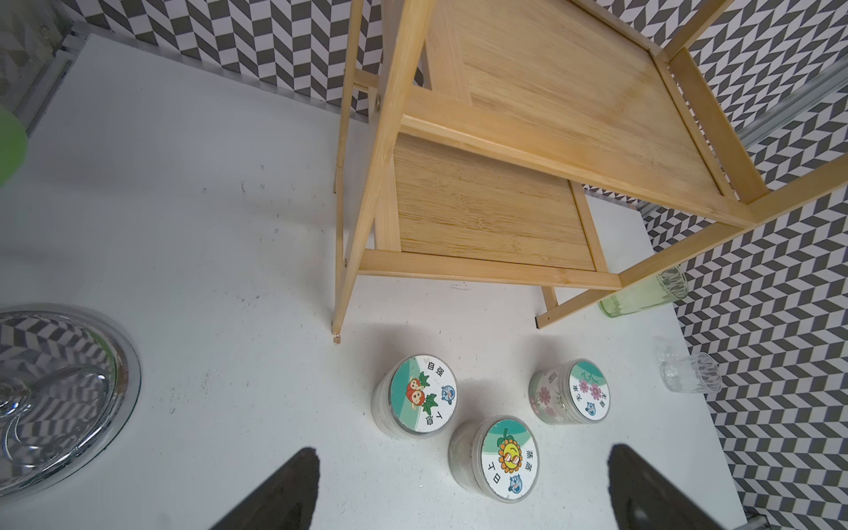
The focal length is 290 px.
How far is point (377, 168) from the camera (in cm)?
15.8
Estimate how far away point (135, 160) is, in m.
0.357
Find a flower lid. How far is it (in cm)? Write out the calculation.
Position in the image: (422, 389)
Opposite edges: (389, 393), (456, 393)
Apparent size = 456 − 389 = 67 px
True size ≈ 7.6 cm
Depth = focal length × true size / apparent size = 290 × 7.6 / 67 = 32.9 cm
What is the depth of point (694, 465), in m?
0.576
